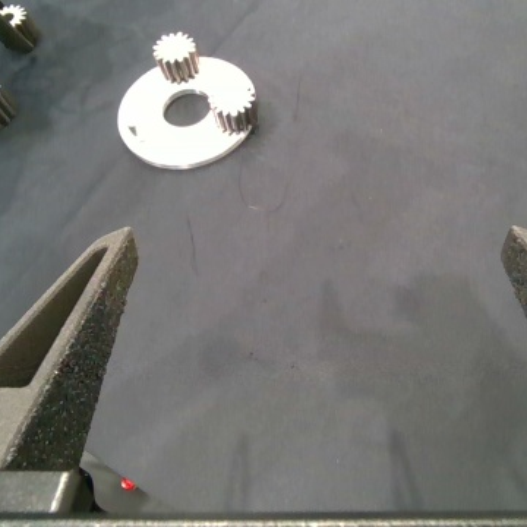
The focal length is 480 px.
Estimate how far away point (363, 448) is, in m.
0.325
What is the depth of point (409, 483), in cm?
31.4
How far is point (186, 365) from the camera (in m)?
0.361
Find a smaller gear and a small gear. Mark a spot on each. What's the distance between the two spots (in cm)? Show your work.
Smaller gear: at (232, 103), depth ≈ 42.8 cm
Small gear: at (173, 50), depth ≈ 46.0 cm
Offset in the image plane ≈ 8.7 cm
Depth offset = 46.0 − 42.8 = 3.2 cm
Distance = √(offset in the image plane² + depth offset²) = √(8.7² + 3.2²) = 9.3 cm
